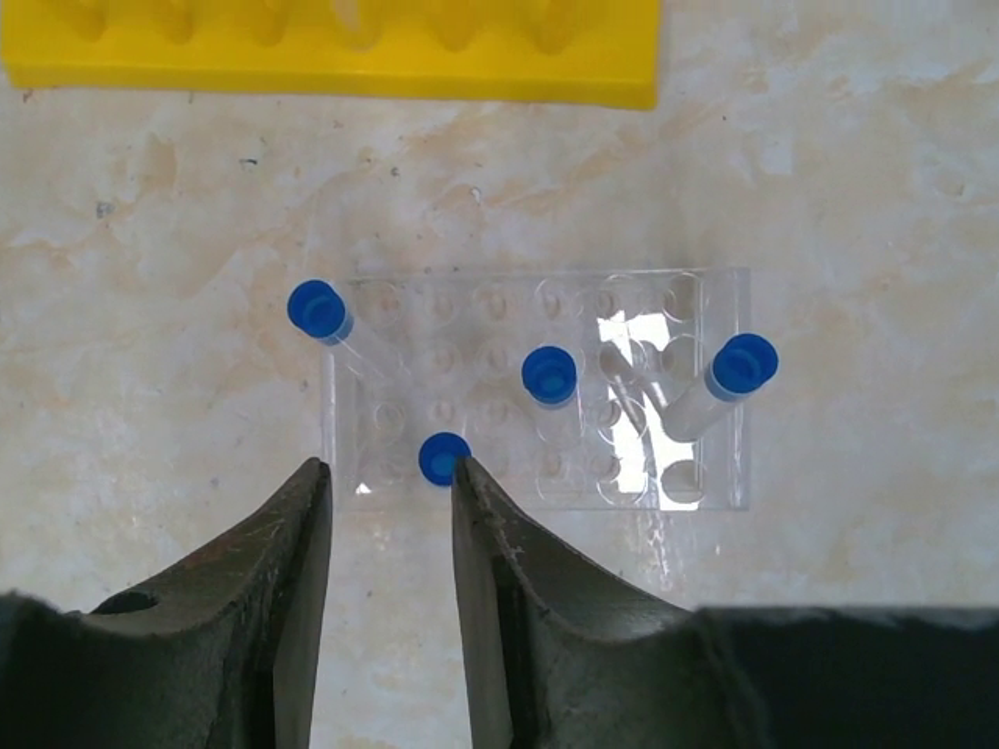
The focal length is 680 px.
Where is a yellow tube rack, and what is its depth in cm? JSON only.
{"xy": [519, 50], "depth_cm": 22.6}
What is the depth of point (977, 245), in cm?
23.0
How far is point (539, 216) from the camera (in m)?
0.241
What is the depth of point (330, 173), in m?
0.246
